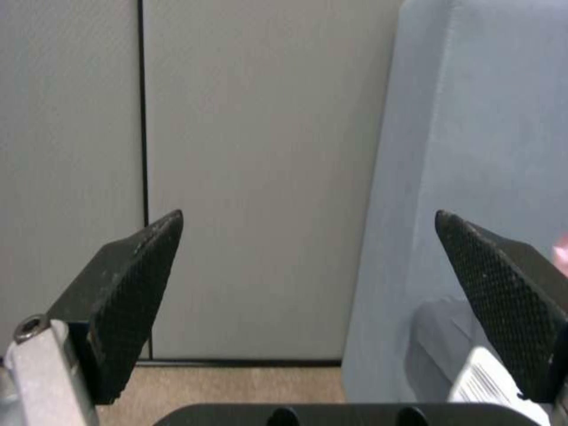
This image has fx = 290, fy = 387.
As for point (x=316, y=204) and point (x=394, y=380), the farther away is point (x=316, y=204).
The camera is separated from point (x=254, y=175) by 53.9 centimeters.
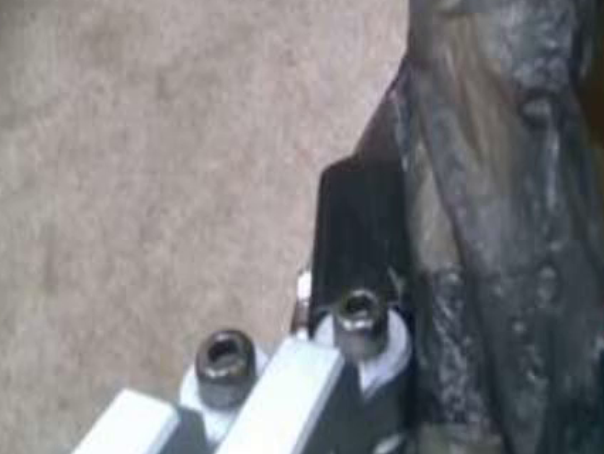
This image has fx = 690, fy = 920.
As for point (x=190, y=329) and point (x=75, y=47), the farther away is point (x=75, y=47).
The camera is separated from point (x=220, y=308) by 62.5 centimeters.
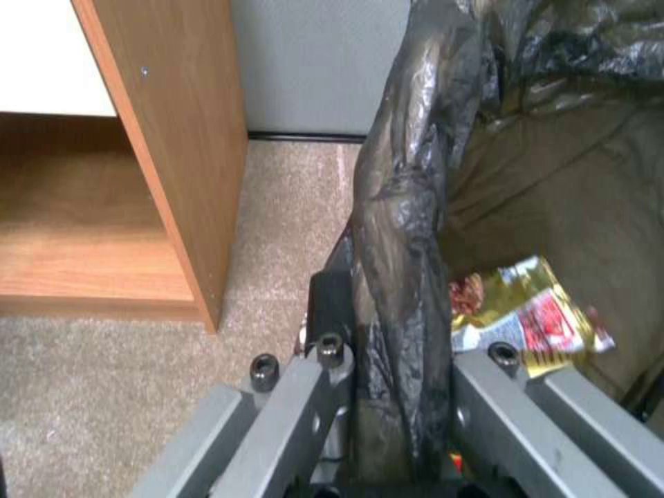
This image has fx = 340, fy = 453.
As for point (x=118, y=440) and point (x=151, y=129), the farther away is point (x=118, y=440).
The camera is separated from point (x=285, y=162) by 68.2 centimeters.
